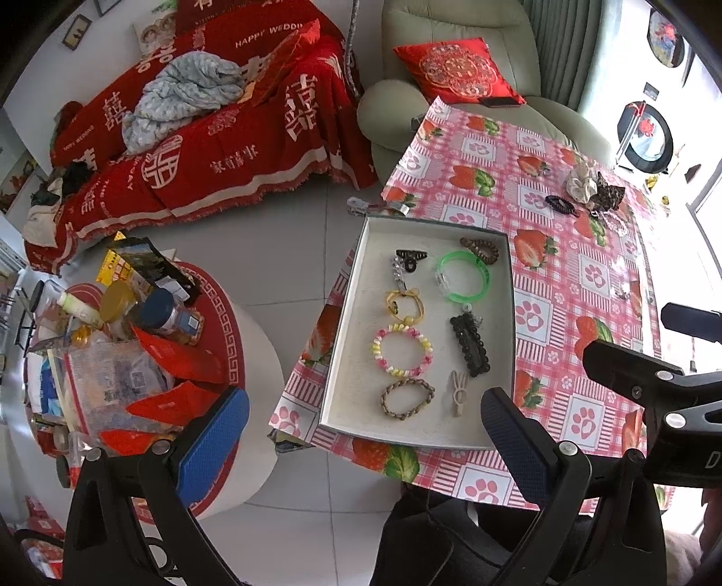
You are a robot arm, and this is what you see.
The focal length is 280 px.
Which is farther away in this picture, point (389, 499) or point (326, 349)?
Point (389, 499) is more distant.
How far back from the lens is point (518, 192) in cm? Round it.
Somewhere near 44 cm.
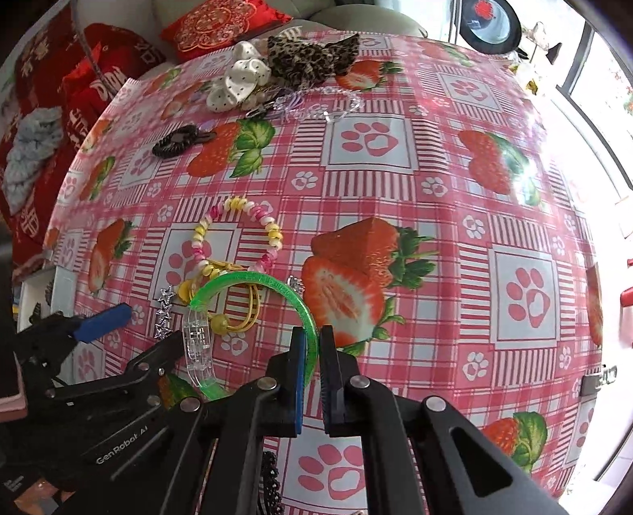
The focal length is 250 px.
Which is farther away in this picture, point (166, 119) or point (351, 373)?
Point (166, 119) is more distant.
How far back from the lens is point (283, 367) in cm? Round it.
Somewhere near 8 cm.
